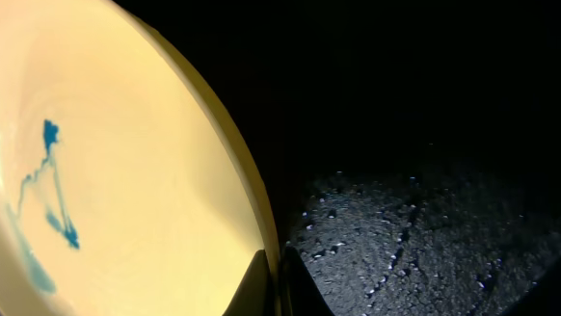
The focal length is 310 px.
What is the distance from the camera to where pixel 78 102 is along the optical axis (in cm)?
12.8

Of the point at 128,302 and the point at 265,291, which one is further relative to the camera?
the point at 128,302

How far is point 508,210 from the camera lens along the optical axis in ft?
0.357

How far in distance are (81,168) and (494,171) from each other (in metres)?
0.166

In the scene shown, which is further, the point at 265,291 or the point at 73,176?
the point at 73,176

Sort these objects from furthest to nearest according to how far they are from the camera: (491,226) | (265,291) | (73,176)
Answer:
1. (73,176)
2. (491,226)
3. (265,291)

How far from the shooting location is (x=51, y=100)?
0.133 m

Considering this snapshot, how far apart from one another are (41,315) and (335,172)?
0.169 metres

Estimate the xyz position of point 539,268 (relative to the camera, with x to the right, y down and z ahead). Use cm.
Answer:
(8.9, 3.8, 11.0)

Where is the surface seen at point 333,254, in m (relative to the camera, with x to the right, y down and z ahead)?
(0.022, 0.039, 0.128)

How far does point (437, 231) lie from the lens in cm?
11.6

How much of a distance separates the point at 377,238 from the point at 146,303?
4.26 inches

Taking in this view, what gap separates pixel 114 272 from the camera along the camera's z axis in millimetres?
146

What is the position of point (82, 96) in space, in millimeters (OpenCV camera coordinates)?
(-83, -26, 127)

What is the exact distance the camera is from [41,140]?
0.141 m

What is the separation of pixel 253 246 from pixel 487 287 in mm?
87

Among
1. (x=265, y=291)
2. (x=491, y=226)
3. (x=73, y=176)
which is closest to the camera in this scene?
(x=265, y=291)

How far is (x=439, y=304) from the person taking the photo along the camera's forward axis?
12.1 centimetres

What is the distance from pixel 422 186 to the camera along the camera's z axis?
0.376 ft

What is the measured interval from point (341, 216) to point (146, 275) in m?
0.092

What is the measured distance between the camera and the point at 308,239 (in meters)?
0.129

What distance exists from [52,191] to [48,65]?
0.197ft

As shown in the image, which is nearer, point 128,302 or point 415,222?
point 415,222
